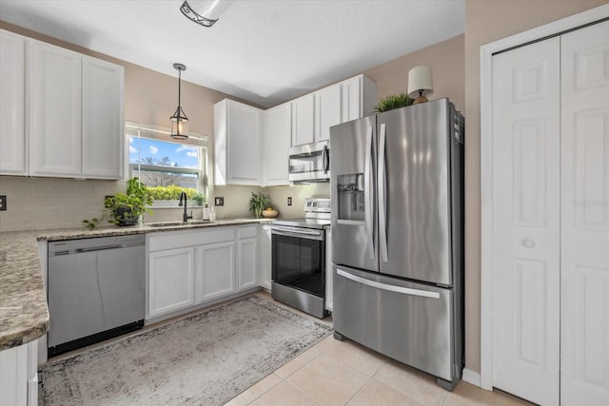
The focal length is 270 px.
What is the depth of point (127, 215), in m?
2.64
